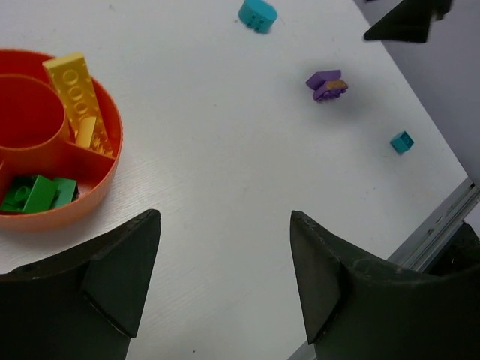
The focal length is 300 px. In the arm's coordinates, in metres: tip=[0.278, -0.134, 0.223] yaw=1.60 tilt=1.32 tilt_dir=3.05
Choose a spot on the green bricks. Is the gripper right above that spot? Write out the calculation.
Green bricks: at (38, 193)
Where the gripper would land: (150, 266)
Offset right in the picture ≈ -0.107 m
Offset up in the picture ≈ 0.040 m
Picture right, in the arm's axes = (cos(yaw), sin(yaw)) = (cos(1.60), sin(1.60)) = (-0.029, 1.000)
Picture up, in the arm's axes = (-sin(yaw), cos(yaw)) = (-1.000, -0.029)
Move = offset right · picture right + offset up · picture up = -0.107 · (-0.029, 1.000) + 0.040 · (-1.000, -0.029) = (-0.037, -0.108) m
New position = tip + move = (0.278, -0.134) + (-0.037, -0.108) = (0.241, -0.242) m
Length of the move = √((-0.037)² + (-0.108)²) = 0.114 m
Lined up (within 0.02 m)? 0.114 ≥ 0.02, so no
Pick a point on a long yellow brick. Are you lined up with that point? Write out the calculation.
Long yellow brick: at (73, 86)
Where the gripper would land: (150, 266)
Offset right in the picture ≈ -0.100 m
Offset up in the picture ≈ 0.137 m
Picture right, in the arm's axes = (cos(yaw), sin(yaw)) = (cos(1.60), sin(1.60)) = (-0.029, 1.000)
Picture up, in the arm's axes = (-sin(yaw), cos(yaw)) = (-1.000, -0.029)
Move = offset right · picture right + offset up · picture up = -0.100 · (-0.029, 1.000) + 0.137 · (-1.000, -0.029) = (-0.134, -0.104) m
New position = tip + move = (0.278, -0.134) + (-0.134, -0.104) = (0.144, -0.238) m
Length of the move = √((-0.134)² + (-0.104)²) = 0.170 m
Lined up (within 0.02 m)? 0.170 ≥ 0.02, so no
